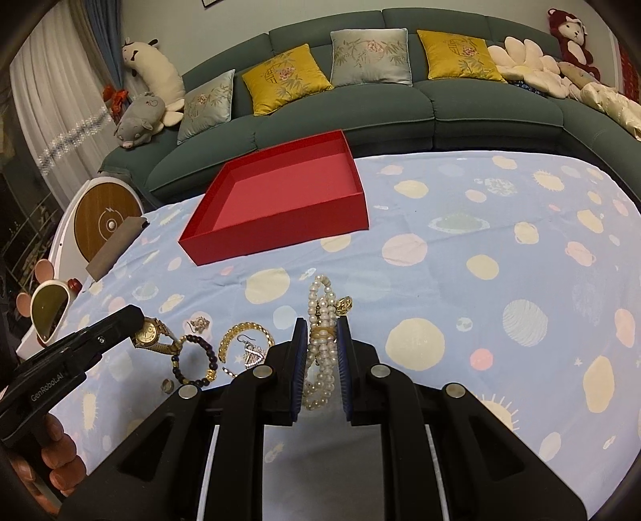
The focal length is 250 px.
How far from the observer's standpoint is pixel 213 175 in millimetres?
989

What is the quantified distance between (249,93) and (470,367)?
153.4 cm

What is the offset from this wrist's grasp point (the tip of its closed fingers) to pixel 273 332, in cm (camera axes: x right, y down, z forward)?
(-4.5, 3.1, 9.0)

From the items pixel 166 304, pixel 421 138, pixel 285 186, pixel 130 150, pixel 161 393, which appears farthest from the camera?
pixel 130 150

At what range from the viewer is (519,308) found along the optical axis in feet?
0.534

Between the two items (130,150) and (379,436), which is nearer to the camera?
(379,436)

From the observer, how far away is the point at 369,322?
0.202 metres

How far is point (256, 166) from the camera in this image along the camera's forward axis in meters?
0.456

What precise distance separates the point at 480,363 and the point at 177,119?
1.770m

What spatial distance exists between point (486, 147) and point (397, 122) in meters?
0.421

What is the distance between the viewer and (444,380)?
0.150 metres

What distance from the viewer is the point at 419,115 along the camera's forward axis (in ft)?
2.424

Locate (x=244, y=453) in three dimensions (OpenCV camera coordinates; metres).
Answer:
(-0.018, 0.046, 0.043)

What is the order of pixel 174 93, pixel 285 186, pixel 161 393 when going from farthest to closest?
pixel 174 93, pixel 285 186, pixel 161 393

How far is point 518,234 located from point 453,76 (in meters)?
1.137

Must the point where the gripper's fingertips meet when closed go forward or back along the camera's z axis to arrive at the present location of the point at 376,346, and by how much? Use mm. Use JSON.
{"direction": "forward", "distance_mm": 56}

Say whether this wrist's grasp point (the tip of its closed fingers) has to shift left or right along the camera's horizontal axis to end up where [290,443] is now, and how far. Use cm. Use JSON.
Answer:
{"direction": "left", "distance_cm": 2.4}

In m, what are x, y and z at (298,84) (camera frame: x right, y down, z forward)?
(-0.113, -0.873, 1.000)

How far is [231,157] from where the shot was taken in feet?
3.046

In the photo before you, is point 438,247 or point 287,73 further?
point 287,73

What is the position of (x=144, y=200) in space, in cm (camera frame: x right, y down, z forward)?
(-101.9, -34.5, 112.7)

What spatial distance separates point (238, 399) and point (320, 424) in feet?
0.400

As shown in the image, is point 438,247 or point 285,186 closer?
point 438,247

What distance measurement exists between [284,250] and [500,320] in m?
0.243

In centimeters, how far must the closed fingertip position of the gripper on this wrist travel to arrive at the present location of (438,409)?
7.8

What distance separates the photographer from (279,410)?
2.48 inches

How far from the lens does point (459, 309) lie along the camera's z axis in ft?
0.603
